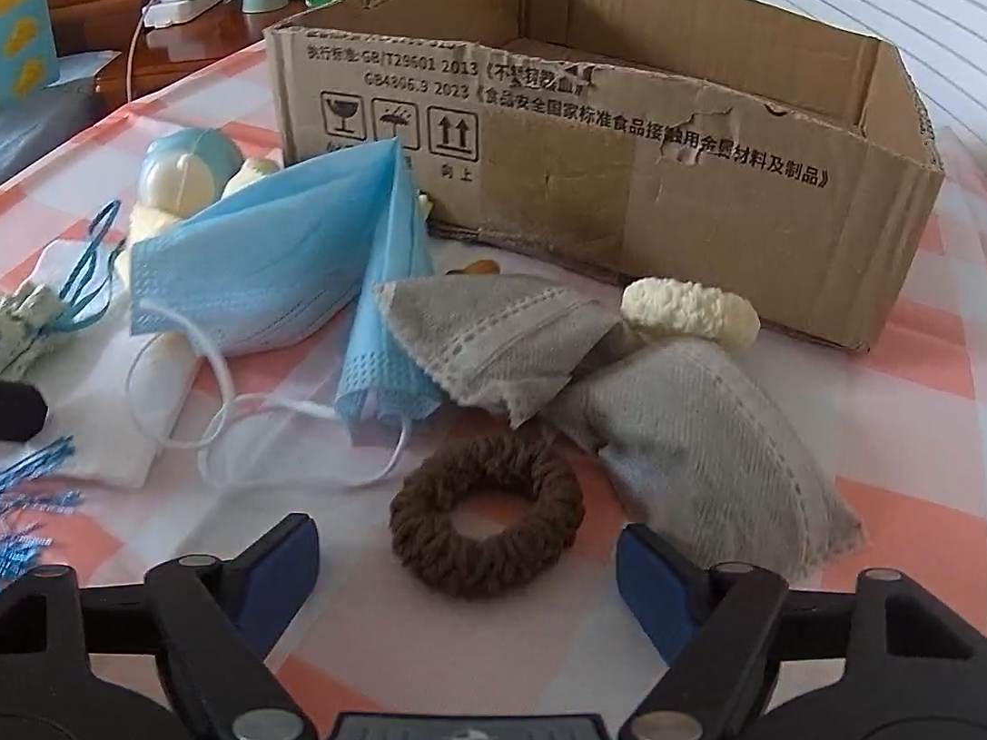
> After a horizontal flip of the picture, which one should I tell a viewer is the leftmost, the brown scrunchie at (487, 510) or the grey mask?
The grey mask
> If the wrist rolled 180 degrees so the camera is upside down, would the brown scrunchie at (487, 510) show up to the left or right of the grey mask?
Right
